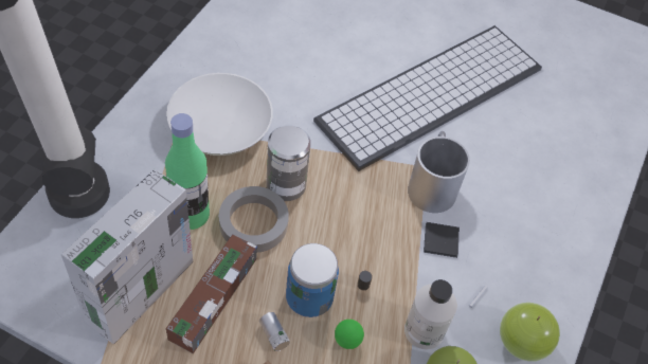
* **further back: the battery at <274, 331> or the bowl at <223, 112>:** The bowl.
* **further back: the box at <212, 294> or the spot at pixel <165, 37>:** The spot at pixel <165, 37>.
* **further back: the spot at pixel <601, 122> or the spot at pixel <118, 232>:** The spot at pixel <601, 122>.
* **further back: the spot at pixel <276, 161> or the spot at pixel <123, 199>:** The spot at pixel <276, 161>.
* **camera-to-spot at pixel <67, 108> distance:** 1106 millimetres.
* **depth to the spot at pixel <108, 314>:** 1078 millimetres.
